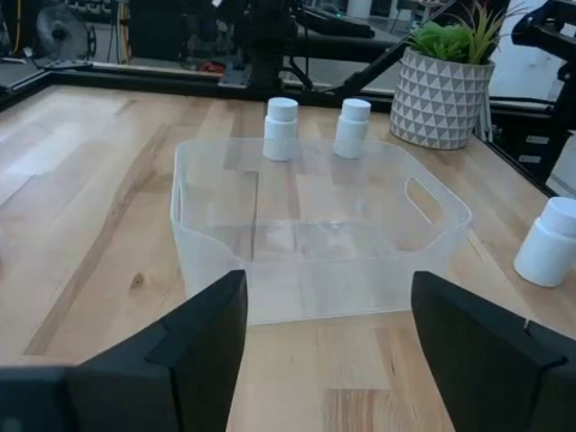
How far into the scene is the spot at <142, 245>, counting from the camera?
Answer:
Roughly 327 mm.
hey which is further back, the spot at <333, 127> or the spot at <257, 227>
Answer:
The spot at <333, 127>.
What's the camera's distance to the spot at <313, 393>?
Answer:
Roughly 223 mm.
Kindly provide the distance between the spot at <333, 127> and the spot at <257, 227>.
Answer:
Roughly 314 mm.
Which sits further from the lens, the spot at <472, 29> or the spot at <133, 99>?
Answer:
The spot at <133, 99>.
